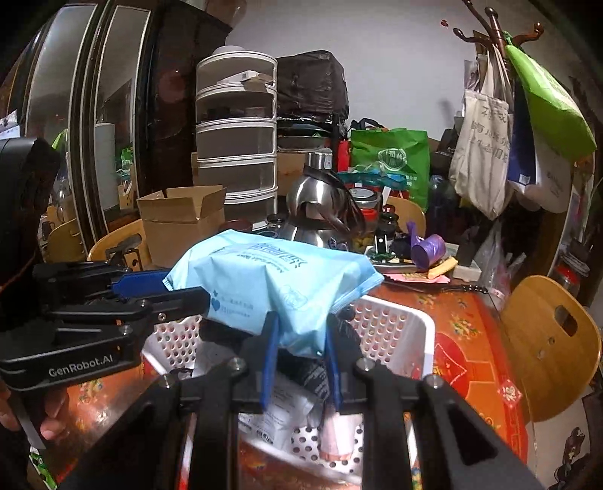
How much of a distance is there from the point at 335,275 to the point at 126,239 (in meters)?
0.735

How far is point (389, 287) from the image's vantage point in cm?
51.6

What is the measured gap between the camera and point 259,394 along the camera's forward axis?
0.219 feet

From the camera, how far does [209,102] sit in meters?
0.510

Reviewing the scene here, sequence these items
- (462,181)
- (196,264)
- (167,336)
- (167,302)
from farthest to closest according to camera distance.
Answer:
(462,181) → (167,336) → (196,264) → (167,302)

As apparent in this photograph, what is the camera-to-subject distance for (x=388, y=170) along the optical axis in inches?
37.04

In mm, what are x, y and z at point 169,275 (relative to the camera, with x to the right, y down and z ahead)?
(-96, 13, 154)

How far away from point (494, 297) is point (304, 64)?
1.201 m

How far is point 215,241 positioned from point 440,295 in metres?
0.520

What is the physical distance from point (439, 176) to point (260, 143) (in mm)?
853

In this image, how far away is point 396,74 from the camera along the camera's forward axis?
95.1 cm

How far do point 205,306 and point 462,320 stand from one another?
19.46 inches

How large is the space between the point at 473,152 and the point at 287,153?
0.744 m

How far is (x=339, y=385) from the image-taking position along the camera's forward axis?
0.071 metres

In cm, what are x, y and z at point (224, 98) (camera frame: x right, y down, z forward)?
(-20.2, -43.9, 50.1)

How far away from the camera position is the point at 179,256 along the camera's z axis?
538 mm

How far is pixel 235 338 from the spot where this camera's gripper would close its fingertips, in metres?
0.108

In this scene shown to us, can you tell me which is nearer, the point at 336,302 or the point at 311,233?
the point at 336,302

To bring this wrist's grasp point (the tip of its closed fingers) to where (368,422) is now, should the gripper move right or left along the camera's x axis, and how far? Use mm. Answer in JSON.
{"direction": "right", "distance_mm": 20}

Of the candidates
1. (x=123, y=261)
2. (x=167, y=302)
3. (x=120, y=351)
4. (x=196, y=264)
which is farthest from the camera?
(x=123, y=261)

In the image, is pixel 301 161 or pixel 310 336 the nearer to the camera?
pixel 310 336

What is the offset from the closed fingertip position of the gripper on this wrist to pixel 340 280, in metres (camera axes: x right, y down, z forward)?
(0.022, -0.024, -0.004)

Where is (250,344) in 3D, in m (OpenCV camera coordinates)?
(-0.020, 0.036, 0.091)

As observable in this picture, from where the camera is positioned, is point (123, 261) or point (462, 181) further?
point (462, 181)

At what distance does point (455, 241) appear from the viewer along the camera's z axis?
2.868 feet

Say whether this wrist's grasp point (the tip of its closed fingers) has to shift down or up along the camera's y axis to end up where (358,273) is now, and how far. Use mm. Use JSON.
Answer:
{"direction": "up", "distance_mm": 27}

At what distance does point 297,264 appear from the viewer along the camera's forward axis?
0.437 ft
